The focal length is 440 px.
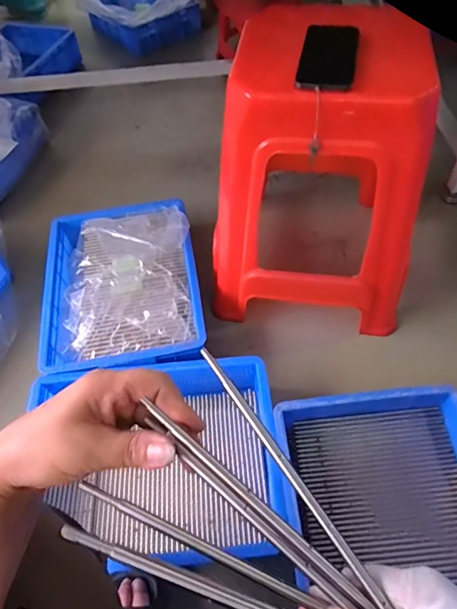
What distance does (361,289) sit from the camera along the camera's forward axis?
0.785 metres

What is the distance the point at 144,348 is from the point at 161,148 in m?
0.744

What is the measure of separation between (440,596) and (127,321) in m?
0.661

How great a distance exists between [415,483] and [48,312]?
711mm

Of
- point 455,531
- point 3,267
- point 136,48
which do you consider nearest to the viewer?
point 455,531

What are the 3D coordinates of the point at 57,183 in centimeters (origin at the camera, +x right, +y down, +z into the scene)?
(-50.7, -35.8, 129.1)

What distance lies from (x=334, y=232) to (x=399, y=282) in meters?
0.277

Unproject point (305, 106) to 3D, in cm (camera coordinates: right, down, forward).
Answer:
(10.0, -25.9, 56.9)

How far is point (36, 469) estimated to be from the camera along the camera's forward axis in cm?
26.6

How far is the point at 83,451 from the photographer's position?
0.867 feet

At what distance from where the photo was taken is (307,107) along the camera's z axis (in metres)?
0.569

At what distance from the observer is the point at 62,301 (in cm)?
86.8

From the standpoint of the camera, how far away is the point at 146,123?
131.0cm

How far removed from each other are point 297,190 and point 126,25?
34.71 inches

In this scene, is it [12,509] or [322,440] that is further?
[322,440]

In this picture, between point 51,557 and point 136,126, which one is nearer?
point 51,557

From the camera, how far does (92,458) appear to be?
26.6cm

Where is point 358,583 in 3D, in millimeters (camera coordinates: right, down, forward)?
(76, 163, 255)

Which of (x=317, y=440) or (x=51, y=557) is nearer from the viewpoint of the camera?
(x=51, y=557)

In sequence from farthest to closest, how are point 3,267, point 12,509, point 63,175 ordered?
point 63,175 > point 3,267 > point 12,509

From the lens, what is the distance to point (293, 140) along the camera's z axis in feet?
1.983

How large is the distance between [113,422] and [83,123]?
126.2cm

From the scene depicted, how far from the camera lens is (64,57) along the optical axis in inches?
58.62
